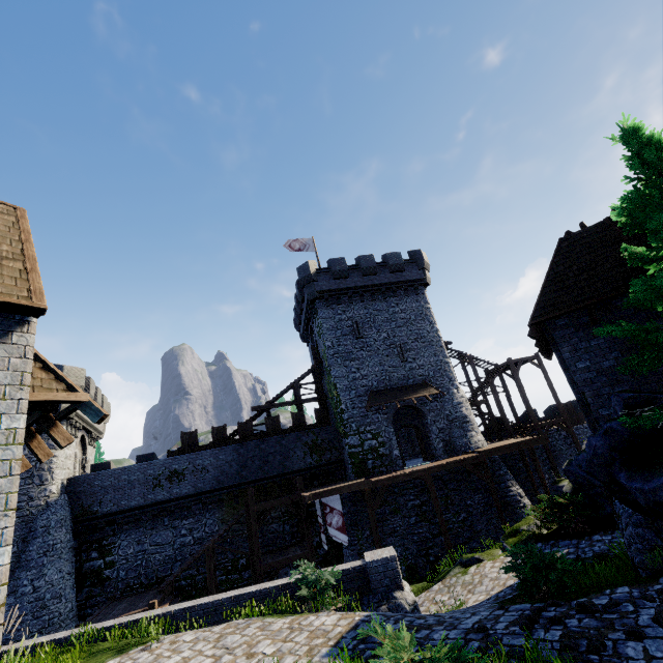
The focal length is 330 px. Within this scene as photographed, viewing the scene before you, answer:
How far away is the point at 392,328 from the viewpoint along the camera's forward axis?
27.2 metres

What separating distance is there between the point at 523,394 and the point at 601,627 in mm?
27420

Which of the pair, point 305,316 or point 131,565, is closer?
point 131,565

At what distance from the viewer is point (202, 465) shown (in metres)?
22.7

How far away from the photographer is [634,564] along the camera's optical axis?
24.2 feet

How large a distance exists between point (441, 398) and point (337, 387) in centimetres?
815

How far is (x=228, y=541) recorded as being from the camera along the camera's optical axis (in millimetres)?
21719

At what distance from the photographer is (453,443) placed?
79.4 ft

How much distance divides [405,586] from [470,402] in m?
19.4

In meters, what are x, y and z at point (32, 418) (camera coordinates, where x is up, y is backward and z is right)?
(-1.41, -5.42, -4.88)

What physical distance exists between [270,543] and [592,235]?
24.4 metres

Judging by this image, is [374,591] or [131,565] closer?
[374,591]

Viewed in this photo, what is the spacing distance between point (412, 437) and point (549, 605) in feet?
86.2

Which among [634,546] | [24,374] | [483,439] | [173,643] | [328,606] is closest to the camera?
[24,374]

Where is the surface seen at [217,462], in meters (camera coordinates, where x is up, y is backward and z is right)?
(-9.06, -22.92, -7.92)

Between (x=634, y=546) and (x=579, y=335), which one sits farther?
(x=579, y=335)

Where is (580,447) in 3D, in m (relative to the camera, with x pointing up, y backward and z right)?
(-9.76, -28.02, 21.06)

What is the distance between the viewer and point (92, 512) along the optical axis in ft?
66.8

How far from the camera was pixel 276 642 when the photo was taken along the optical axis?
675 cm

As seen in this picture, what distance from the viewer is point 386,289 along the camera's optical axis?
28516 millimetres

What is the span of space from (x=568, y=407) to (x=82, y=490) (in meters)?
38.8

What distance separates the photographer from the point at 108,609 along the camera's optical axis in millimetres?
16891

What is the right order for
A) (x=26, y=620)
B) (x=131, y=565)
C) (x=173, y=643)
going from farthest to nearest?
(x=131, y=565) > (x=26, y=620) > (x=173, y=643)
